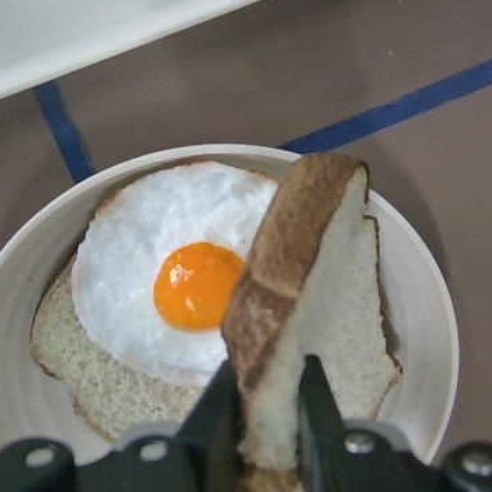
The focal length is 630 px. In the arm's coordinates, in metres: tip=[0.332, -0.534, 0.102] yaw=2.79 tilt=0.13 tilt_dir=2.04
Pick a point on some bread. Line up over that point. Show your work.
Bread: at (301, 302)
Where the gripper would land: (263, 398)
Error right in the picture ≈ 0.007 m
Error up in the picture ≈ 0.030 m
Picture right, in the arm's axes = (cos(yaw), sin(yaw)) = (cos(2.79), sin(2.79)) = (-0.939, 0.344)
Picture up, in the arm's axes = (-sin(yaw), cos(yaw)) = (-0.344, -0.939)
Move = error right × picture right + error up × picture up = 0.007 × (-0.939, 0.344) + 0.030 × (-0.344, -0.939) = (-0.017, -0.026) m
New position = tip + move = (0.332, -0.534) + (-0.017, -0.026) = (0.315, -0.560) m
Length of the move = √((-0.017)² + (-0.026)²) = 0.031 m
Lined up already (within 0.02 m)? 0.031 ≥ 0.02, so no
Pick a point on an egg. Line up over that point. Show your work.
Egg: at (187, 274)
Where the gripper would land: (263, 398)
Error right in the picture ≈ -0.015 m
Error up in the picture ≈ 0.009 m
Picture right, in the arm's axes = (cos(yaw), sin(yaw)) = (cos(2.79), sin(2.79)) = (-0.939, 0.344)
Picture up, in the arm's axes = (-sin(yaw), cos(yaw)) = (-0.344, -0.939)
Move = error right × picture right + error up × picture up = -0.015 × (-0.939, 0.344) + 0.009 × (-0.344, -0.939) = (0.011, -0.014) m
New position = tip + move = (0.332, -0.534) + (0.011, -0.014) = (0.343, -0.548) m
Length of the move = √(0.011² + (-0.014)²) = 0.018 m
Lined up already (within 0.02 m)? 0.018 < 0.02, so yes
